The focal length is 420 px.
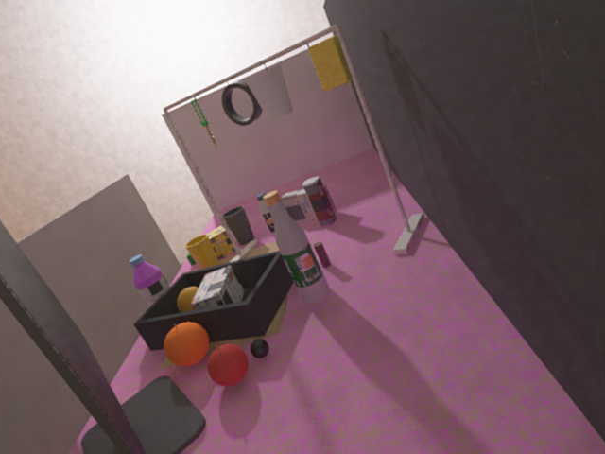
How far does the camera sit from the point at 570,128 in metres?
0.25

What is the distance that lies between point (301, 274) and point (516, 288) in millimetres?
408

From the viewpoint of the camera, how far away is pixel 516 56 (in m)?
0.28

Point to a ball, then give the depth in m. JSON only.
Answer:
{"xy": [259, 348], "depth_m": 0.720}

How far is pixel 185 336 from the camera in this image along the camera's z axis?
2.545ft

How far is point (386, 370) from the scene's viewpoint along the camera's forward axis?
23.32 inches

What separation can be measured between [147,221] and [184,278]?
0.89 metres

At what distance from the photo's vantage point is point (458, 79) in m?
0.41

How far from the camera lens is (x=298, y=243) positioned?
789mm

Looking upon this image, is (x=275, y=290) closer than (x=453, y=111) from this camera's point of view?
No

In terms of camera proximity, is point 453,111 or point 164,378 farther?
point 164,378

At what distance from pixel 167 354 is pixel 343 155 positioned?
1.20 m

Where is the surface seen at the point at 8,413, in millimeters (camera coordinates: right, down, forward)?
(-653, 414, 933)

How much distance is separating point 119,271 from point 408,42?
1314mm

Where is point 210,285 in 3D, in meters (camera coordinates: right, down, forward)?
(-0.202, 0.127, 0.918)

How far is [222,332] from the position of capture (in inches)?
32.66

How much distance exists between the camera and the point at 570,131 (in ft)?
0.83

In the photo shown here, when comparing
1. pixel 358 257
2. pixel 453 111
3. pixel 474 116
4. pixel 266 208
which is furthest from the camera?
pixel 266 208

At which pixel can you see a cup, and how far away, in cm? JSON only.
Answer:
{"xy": [202, 251], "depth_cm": 118.0}
